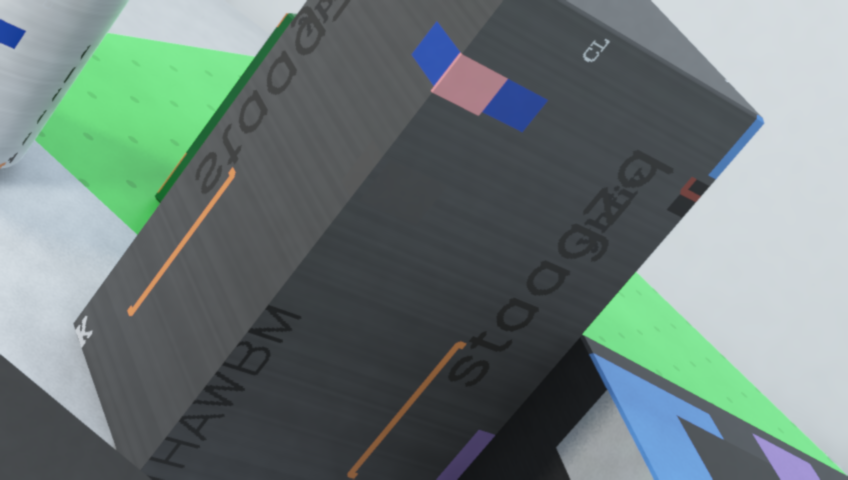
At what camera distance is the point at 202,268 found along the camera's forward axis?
394mm

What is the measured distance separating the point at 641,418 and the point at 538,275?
0.145 feet

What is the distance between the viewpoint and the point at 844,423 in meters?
3.84

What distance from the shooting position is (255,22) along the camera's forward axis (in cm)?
370.8

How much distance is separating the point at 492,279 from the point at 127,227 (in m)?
0.15

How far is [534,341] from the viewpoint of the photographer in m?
0.41

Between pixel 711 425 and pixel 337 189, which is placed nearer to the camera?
pixel 337 189

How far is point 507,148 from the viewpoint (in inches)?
14.49

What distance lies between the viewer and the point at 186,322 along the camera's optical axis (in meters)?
0.39

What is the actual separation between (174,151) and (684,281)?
10.783ft

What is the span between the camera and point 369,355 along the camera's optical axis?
0.39 m

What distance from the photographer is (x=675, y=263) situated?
148.38 inches

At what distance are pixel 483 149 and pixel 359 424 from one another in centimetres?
8.4

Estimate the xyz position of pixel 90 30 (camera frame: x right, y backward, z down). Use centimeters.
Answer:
(-9.2, -44.5, -5.8)

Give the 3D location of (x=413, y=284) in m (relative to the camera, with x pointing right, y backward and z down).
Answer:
(-0.002, -0.383, 0.011)

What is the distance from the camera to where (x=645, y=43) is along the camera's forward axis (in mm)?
371

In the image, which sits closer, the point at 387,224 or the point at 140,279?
the point at 387,224

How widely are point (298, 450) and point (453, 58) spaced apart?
0.374 feet

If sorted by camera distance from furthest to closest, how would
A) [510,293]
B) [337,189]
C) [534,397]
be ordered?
[534,397]
[510,293]
[337,189]

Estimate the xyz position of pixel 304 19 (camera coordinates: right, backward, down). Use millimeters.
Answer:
(-29, -395, -54)

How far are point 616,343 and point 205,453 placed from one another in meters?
0.35

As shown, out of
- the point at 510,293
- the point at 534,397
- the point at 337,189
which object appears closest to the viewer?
the point at 337,189

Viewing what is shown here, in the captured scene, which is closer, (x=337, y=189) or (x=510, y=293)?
(x=337, y=189)
